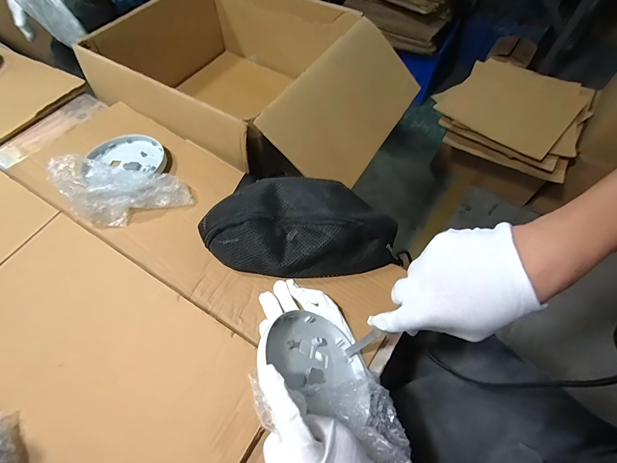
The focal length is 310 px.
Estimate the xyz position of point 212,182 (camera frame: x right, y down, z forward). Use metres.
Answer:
(-0.168, -0.085, 0.536)

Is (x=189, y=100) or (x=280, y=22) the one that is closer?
(x=189, y=100)

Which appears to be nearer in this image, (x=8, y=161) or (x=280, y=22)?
(x=8, y=161)

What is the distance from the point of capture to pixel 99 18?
837 mm

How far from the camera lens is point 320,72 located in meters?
0.61

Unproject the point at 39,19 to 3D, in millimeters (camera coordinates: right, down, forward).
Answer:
(-621, -489, 708)

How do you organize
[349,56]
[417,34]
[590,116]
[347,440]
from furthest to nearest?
[417,34] → [590,116] → [349,56] → [347,440]

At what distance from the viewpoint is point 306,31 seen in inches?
30.67

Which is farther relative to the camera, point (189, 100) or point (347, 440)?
point (189, 100)

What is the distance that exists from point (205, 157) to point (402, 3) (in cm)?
119.1

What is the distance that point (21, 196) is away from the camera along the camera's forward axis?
0.48m

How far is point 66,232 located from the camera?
1.451 ft

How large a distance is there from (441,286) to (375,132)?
1.813 feet

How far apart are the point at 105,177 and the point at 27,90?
0.40 m

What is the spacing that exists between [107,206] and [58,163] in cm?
9.8

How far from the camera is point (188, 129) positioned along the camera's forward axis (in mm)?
576

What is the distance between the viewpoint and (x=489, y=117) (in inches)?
48.03

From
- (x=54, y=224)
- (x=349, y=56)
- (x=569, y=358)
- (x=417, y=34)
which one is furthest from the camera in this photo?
(x=417, y=34)

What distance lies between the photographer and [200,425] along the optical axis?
1.098 feet

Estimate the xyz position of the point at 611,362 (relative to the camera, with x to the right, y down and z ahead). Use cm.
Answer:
(86.6, 37.4, 87.5)

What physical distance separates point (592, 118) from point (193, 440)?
4.844 ft

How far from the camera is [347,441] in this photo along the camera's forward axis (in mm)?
250

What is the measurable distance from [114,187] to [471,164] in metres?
1.30
